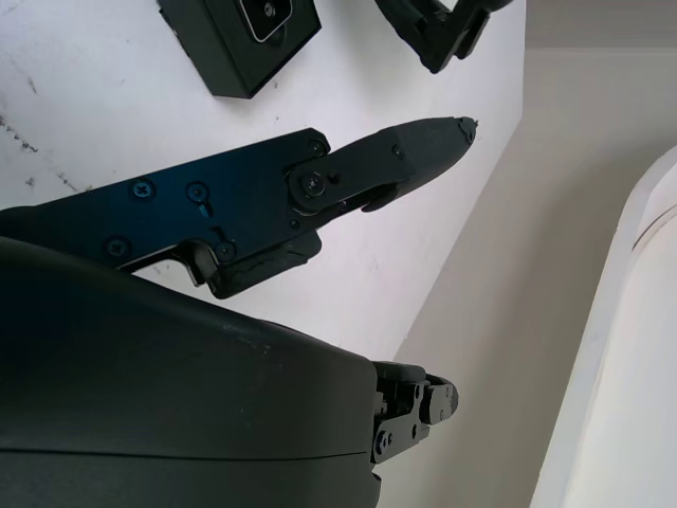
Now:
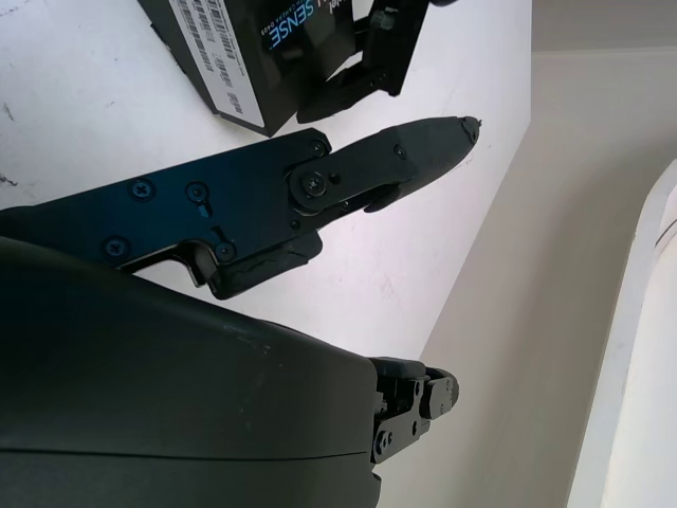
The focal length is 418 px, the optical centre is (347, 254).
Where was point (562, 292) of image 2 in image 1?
[545, 285]
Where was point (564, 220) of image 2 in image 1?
[550, 216]
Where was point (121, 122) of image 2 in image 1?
[130, 99]
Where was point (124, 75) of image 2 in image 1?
[134, 56]
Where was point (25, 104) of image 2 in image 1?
[46, 78]
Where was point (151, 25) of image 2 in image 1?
[160, 11]
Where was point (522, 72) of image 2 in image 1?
[514, 69]
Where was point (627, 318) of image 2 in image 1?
[603, 310]
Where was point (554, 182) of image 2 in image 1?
[543, 179]
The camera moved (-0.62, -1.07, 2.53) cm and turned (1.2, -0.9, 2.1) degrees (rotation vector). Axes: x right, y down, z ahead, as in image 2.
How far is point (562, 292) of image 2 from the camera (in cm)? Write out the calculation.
Match in image 1: (545, 285)
Lens distortion: small
With the camera's turn undone = (545, 285) rotated by (-1.2, 0.9, -2.1) degrees = (555, 287)
Shift in x = 555 - 562 = -7 px, too small to triangulate
Depth by eye ≈ 94.9 cm
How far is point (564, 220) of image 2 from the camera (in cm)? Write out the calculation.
Match in image 1: (550, 216)
Lens distortion: small
With the camera's turn undone = (550, 216) rotated by (-1.2, 0.9, -2.1) degrees = (556, 217)
Shift in x = 556 - 564 = -8 px, too small to triangulate
Depth by eye ≈ 101.0 cm
